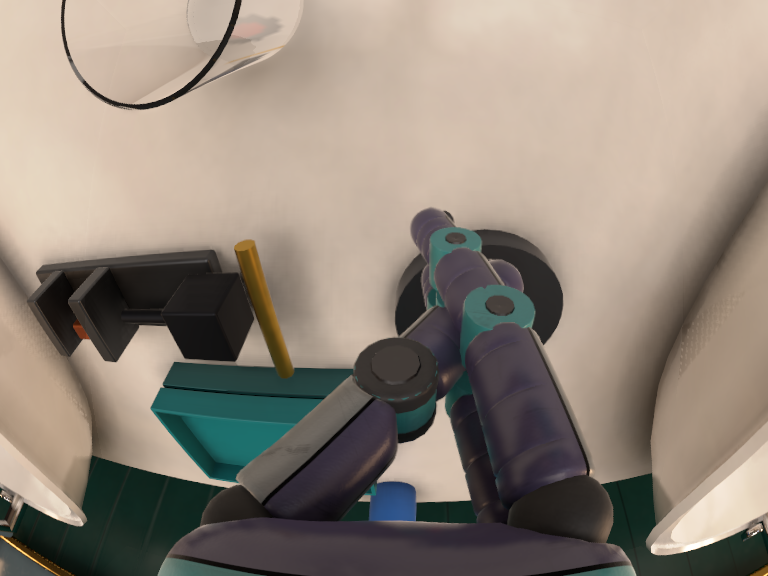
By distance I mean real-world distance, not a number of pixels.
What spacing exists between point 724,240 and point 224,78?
35.1 centimetres

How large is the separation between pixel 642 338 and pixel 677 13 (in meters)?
0.245

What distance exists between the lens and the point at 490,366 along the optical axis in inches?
2.52

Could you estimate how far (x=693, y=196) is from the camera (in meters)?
0.189

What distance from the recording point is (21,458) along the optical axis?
200 millimetres

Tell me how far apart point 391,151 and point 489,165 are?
0.175ft

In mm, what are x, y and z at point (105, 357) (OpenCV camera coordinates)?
(-208, 52, 229)

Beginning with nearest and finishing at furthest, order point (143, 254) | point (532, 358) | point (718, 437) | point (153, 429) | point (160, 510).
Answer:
point (532, 358)
point (718, 437)
point (143, 254)
point (153, 429)
point (160, 510)

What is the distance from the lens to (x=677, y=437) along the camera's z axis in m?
0.214

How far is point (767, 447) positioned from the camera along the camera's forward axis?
39.7cm

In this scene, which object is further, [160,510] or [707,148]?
[160,510]

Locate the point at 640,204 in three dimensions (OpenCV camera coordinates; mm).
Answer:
(161, -52, 198)

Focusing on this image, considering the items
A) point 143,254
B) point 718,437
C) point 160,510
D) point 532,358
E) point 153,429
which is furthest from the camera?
point 160,510

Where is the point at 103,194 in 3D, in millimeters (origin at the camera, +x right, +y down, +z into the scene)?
(-194, -65, 209)

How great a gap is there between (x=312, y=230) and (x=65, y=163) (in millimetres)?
193

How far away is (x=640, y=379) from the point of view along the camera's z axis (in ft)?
0.981

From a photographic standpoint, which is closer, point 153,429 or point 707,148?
point 707,148

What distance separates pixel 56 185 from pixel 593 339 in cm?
43.1

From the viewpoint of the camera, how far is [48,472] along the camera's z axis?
241 millimetres

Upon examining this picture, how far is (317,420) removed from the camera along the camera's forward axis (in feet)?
0.213

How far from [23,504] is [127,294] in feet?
2.376

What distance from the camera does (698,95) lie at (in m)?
0.150

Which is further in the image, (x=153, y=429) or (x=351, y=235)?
(x=153, y=429)
